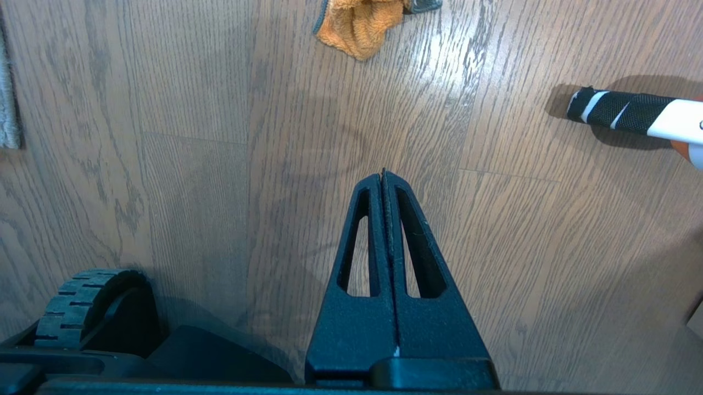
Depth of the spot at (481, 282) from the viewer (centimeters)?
46.8

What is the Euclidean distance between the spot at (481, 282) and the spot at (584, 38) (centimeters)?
30.8

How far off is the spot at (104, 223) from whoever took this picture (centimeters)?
46.9

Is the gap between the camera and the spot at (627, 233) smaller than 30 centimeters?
no

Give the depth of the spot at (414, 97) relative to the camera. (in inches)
15.3

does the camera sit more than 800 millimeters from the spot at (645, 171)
no

